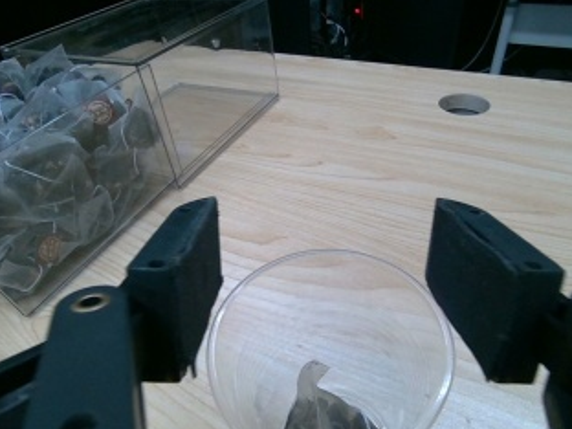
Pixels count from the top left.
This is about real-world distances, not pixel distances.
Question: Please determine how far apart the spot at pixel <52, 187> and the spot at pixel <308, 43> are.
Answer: Roughly 148.6 cm.

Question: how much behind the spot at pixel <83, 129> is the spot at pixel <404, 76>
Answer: Around 22.1 cm, I think.

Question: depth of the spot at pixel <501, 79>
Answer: I'd say 44.4 cm.

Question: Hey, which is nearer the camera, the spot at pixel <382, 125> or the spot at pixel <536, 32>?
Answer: the spot at pixel <382, 125>

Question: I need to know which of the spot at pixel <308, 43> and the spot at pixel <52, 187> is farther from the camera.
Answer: I'd go with the spot at pixel <308, 43>.

